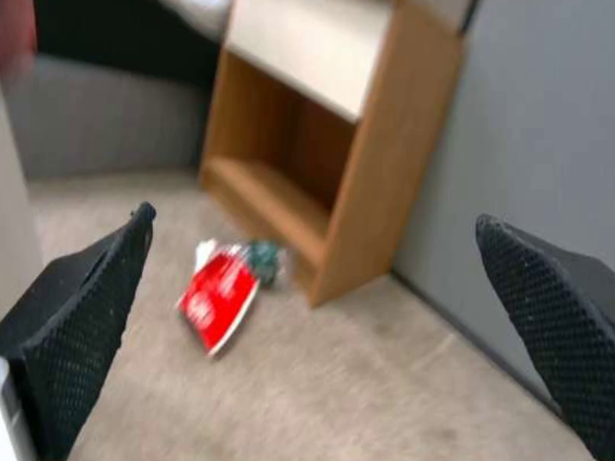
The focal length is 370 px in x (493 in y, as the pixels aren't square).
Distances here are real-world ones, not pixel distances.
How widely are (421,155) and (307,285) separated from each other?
343 mm

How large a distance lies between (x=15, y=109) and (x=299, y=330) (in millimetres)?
587

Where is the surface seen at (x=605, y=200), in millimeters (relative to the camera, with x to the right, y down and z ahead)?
(498, -37, 645)

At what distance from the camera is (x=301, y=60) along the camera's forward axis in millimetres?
642

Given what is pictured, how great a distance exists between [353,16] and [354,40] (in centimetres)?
2.7

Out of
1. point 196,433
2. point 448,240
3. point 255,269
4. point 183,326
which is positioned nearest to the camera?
point 196,433

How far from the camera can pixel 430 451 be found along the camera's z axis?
18.81 inches

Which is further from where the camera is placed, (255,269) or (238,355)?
(255,269)

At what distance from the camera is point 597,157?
2.122ft

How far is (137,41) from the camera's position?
2.490 ft

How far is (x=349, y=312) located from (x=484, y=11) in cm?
50.9

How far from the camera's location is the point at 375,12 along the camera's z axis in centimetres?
55.7

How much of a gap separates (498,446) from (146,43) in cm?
84.2

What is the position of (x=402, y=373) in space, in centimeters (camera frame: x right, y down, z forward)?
(14.3, 16.2, 57.0)

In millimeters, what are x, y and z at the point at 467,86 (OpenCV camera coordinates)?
(321, -218, 764)

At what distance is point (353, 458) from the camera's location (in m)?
0.425

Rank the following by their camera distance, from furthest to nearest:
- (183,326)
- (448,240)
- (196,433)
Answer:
(448,240)
(183,326)
(196,433)

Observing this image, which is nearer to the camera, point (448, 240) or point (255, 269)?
point (255, 269)

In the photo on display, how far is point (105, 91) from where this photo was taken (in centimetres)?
74.9

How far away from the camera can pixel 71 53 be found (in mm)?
673

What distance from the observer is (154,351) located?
0.438 meters

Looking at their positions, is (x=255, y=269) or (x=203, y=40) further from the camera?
(x=203, y=40)

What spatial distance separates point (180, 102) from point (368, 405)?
679 mm
